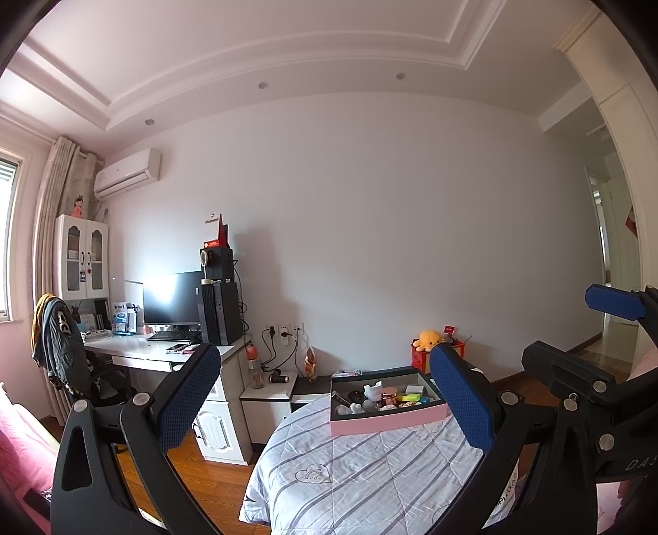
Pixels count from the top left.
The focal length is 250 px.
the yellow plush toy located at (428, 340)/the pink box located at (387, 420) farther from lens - the yellow plush toy
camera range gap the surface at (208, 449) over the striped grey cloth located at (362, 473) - 2.5 feet
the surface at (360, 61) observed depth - 4.5 feet
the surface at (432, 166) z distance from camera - 5.6 feet
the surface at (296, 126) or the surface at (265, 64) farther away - the surface at (296, 126)
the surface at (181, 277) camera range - 5.2 feet
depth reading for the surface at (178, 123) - 5.9 feet
